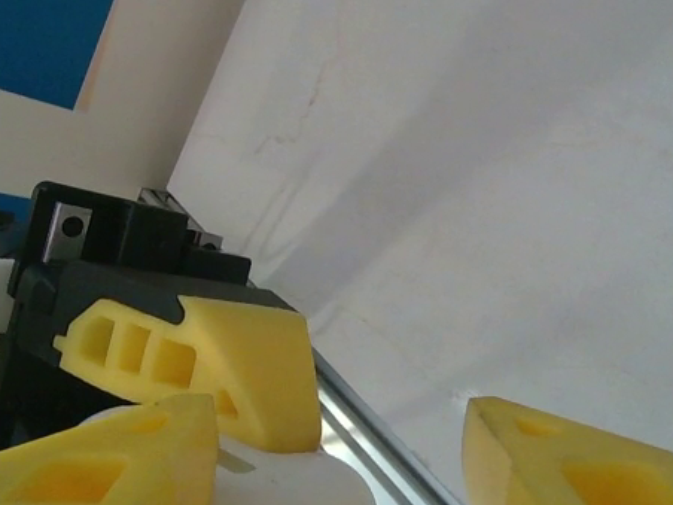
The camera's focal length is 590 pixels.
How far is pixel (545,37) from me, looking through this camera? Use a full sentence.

In camera coordinates, pixel (545,37) has a depth of 41.8 cm.

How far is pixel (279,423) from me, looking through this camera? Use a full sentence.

In camera coordinates, pixel (279,423) has a depth of 11.0 cm.

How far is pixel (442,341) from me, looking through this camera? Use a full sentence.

In camera coordinates, pixel (442,341) has a depth of 44.9 cm.

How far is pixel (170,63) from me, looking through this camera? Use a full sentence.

In camera coordinates, pixel (170,63) has a depth of 73.5 cm.

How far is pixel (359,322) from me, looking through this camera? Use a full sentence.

In camera coordinates, pixel (359,322) has a depth of 50.8 cm.

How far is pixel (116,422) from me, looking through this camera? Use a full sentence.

In camera coordinates, pixel (116,422) has a depth of 8.0 cm.

